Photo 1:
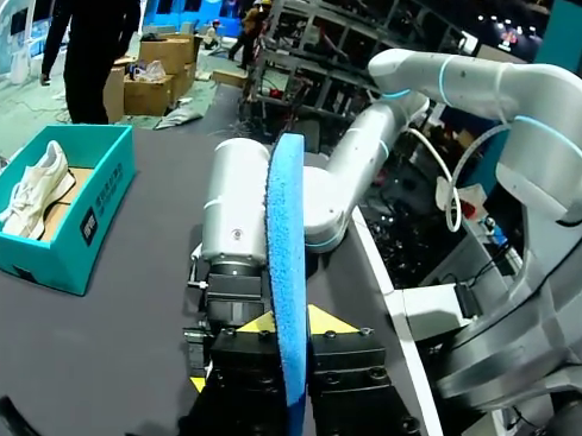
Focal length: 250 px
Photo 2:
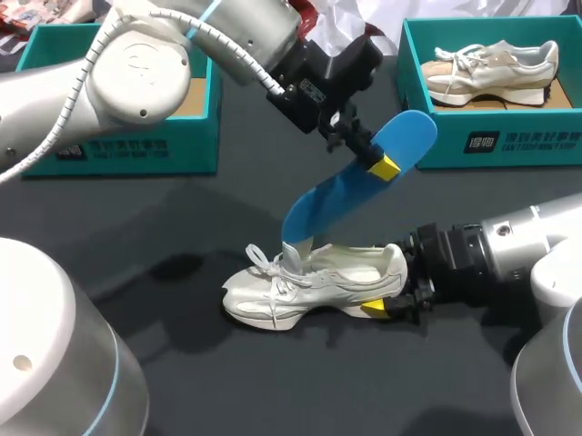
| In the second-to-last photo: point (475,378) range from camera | 44.6 centimetres. |
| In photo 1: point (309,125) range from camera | 220.9 centimetres. |
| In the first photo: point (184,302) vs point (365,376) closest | Point (365,376). |
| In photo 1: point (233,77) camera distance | 336.8 centimetres. |
